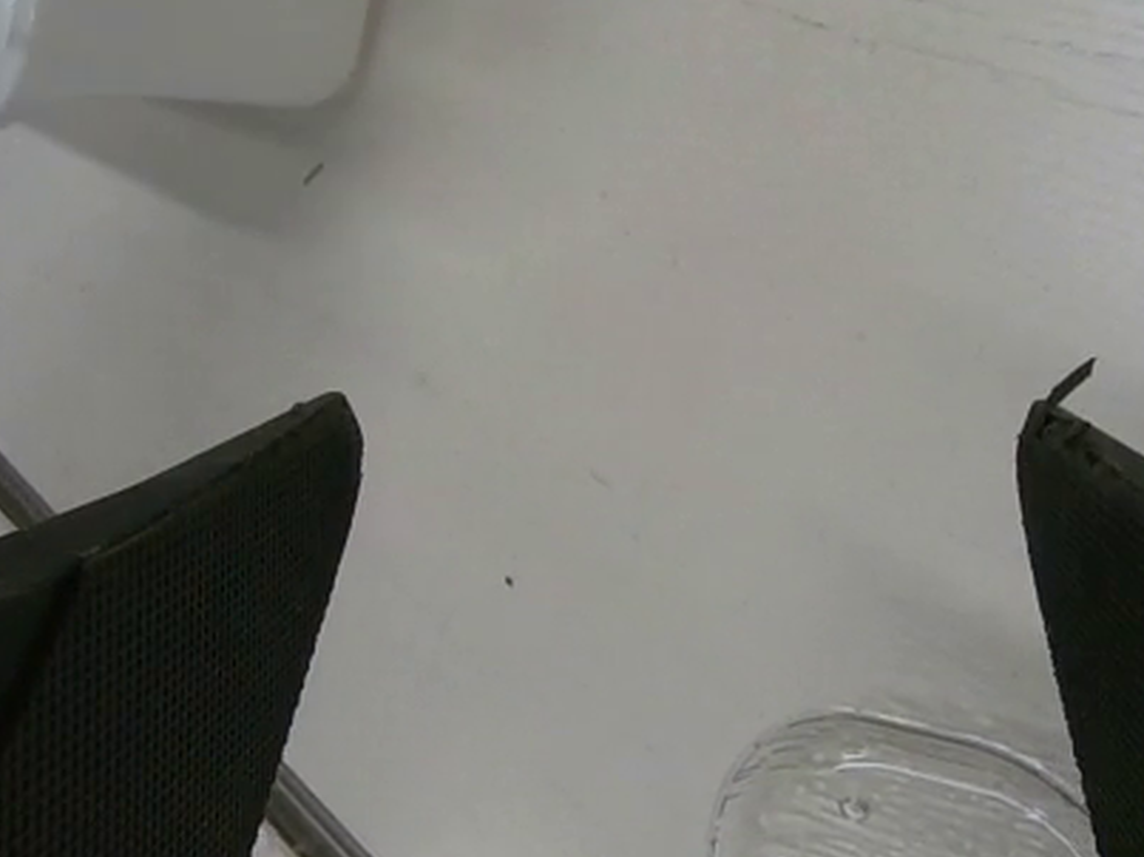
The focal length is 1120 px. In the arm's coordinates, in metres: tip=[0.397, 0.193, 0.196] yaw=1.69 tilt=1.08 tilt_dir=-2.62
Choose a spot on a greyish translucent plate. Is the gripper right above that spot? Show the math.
Greyish translucent plate: at (875, 835)
Going straight down, the gripper lands at: (1106, 395)
Error right in the image ≈ -0.071 m
Error up in the image ≈ -0.135 m
Image right, in the arm's axes = (cos(yaw), sin(yaw)) = (cos(1.69), sin(1.69)) = (-0.119, 0.993)
Image up, in the arm's axes = (-sin(yaw), cos(yaw)) = (-0.993, -0.119)
Move = error right × image right + error up × image up = -0.071 × (-0.119, 0.993) + (-0.135) × (-0.993, -0.119) = (0.143, -0.054) m
New position = tip + move = (0.397, 0.193) + (0.143, -0.054) = (0.540, 0.139) m
Distance to move = √(0.143² + (-0.054)²) = 0.153 m
Lined up (within 0.02 m)? 0.153 ≥ 0.02, so no
